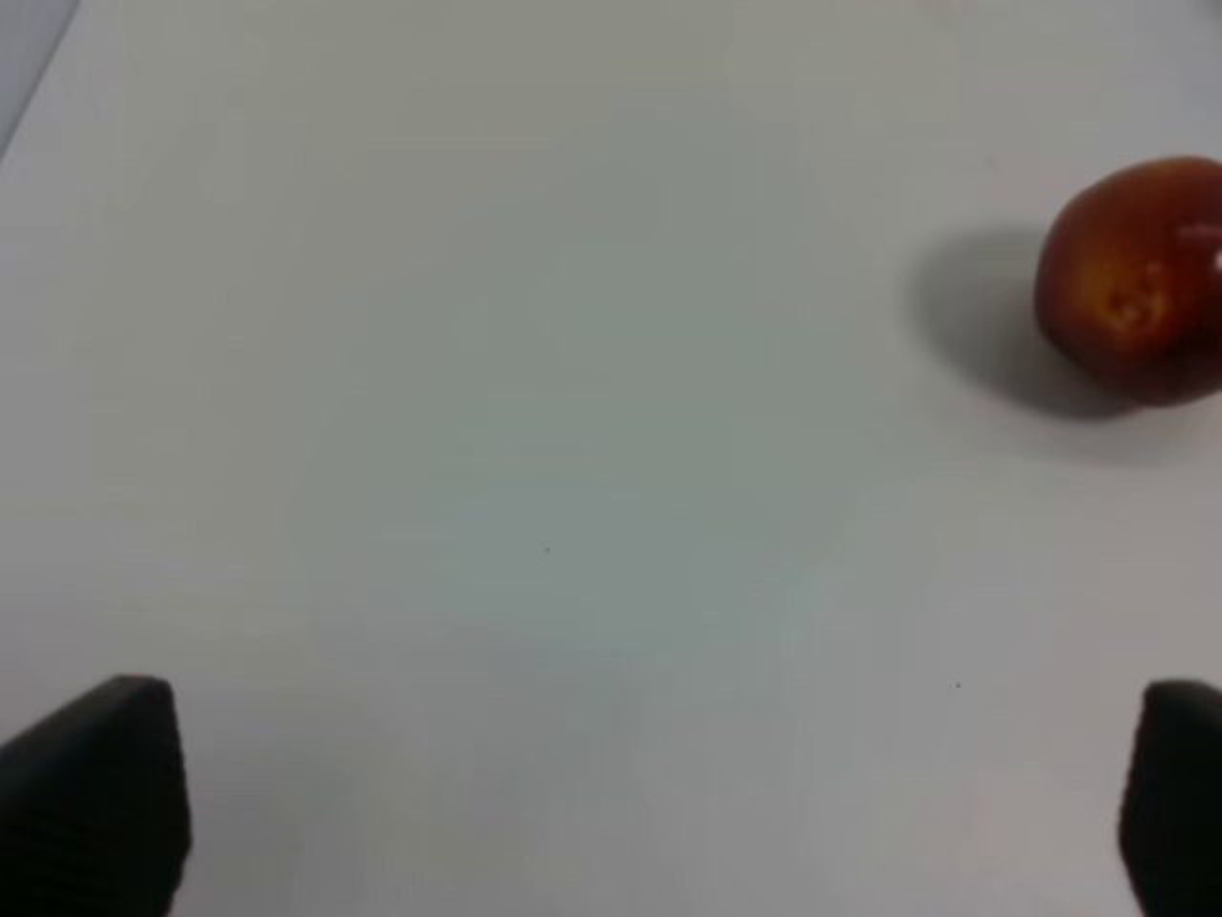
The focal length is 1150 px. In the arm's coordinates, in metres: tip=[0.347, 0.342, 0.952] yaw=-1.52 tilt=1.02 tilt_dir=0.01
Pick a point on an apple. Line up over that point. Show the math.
Apple: pixel (1135, 281)
Going straight down, the gripper lands: below the image
Error right in the image ≈ 0.160 m
Error up in the image ≈ 0.199 m
Image right, in the arm's axes = (cos(yaw), sin(yaw)) = (cos(-1.52), sin(-1.52)) = (0.051, -0.999)
Image up, in the arm's axes = (-sin(yaw), cos(yaw)) = (0.999, 0.051)
Move = error right × image right + error up × image up = 0.160 × (0.051, -0.999) + 0.199 × (0.999, 0.051) = (0.207, -0.150) m
Goal = tip + move = (0.347, 0.342) + (0.207, -0.150) = (0.554, 0.192) m
Distance to move = √(0.207² + (-0.150)²) = 0.256 m
Lined up to begin with (within 0.02 m)? 0.256 ≥ 0.02, so no
